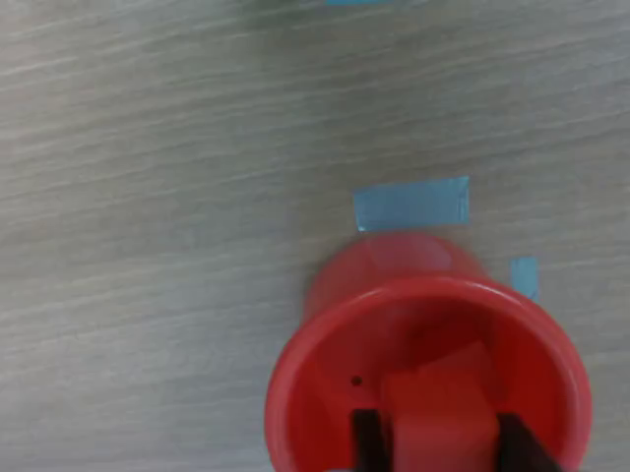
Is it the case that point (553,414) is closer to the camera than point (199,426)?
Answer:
yes
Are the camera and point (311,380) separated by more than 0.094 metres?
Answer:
yes
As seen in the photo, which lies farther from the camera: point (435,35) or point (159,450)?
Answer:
In terms of distance to the camera, between point (435,35) and point (159,450) the larger belongs to point (159,450).
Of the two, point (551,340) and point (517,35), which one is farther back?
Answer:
Looking at point (551,340) and point (517,35), the one further back is point (517,35).
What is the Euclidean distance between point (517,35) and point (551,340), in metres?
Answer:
From point (517,35) to point (551,340) it is 0.112 metres.
